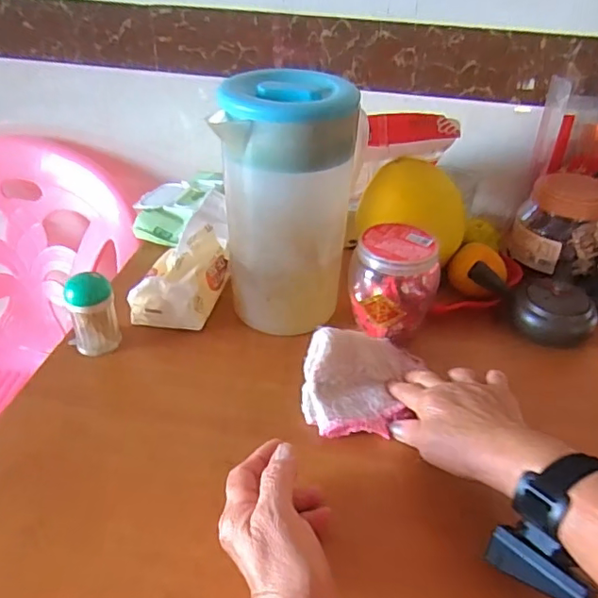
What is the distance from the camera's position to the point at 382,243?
1.889ft

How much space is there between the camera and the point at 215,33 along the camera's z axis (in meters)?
0.81

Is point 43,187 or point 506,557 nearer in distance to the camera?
point 506,557

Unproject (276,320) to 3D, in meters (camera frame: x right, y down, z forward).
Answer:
(-0.025, 0.023, 0.611)

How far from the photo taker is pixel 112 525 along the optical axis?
439 millimetres

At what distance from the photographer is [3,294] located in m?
1.03

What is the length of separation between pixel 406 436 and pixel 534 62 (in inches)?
22.11

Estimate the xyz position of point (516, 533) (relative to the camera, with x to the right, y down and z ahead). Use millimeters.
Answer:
(155, 167, 393)

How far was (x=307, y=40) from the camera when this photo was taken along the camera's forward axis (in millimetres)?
795

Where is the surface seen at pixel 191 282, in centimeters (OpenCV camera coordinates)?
(-11.6, -1.8, 59.9)

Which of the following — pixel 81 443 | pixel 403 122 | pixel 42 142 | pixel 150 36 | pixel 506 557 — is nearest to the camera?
pixel 506 557

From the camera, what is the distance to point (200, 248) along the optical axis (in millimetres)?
626

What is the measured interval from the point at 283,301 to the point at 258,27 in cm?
44.8

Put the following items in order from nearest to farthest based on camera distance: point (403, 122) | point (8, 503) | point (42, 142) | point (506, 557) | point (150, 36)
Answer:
point (506, 557) < point (8, 503) < point (403, 122) < point (150, 36) < point (42, 142)

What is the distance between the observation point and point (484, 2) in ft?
2.41

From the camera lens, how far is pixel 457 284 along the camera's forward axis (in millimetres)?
691

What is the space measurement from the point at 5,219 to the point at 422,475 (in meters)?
0.86

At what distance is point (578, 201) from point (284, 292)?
1.303 ft

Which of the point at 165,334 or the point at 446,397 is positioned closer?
the point at 446,397

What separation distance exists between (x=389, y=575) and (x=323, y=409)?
0.15 meters

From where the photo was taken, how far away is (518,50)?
2.472ft

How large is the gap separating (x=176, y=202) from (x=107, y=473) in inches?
17.49
